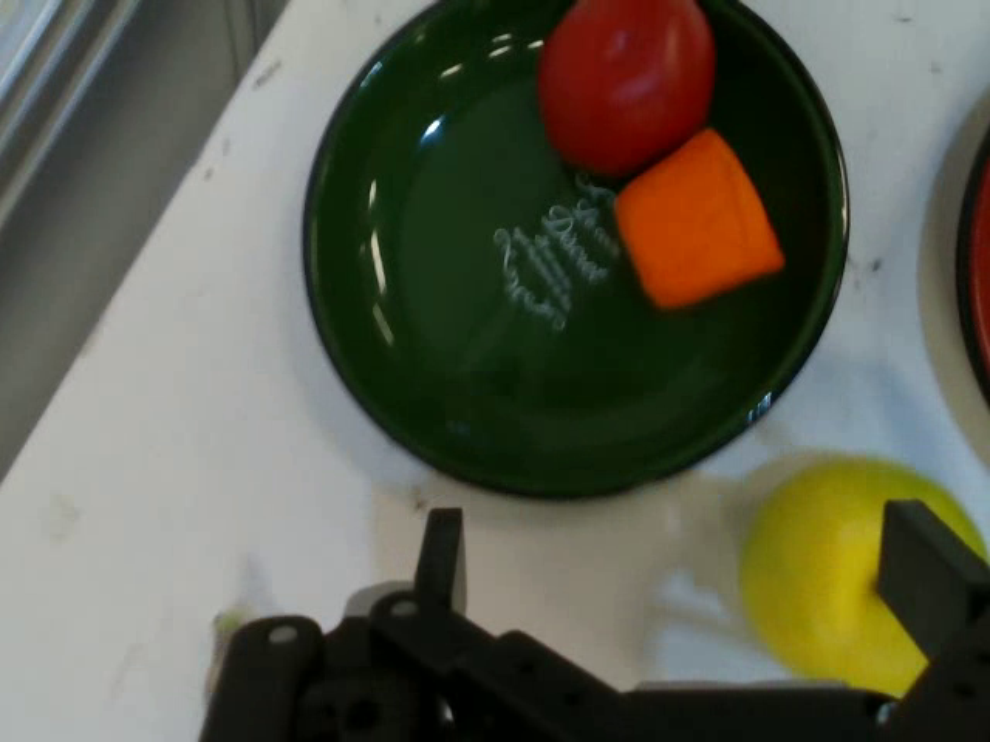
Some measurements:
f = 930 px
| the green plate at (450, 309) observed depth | 42.1cm |
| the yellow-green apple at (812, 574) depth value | 30.8cm |
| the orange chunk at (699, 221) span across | 5.1cm |
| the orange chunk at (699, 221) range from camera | 34.8cm |
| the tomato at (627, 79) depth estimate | 34.7cm |
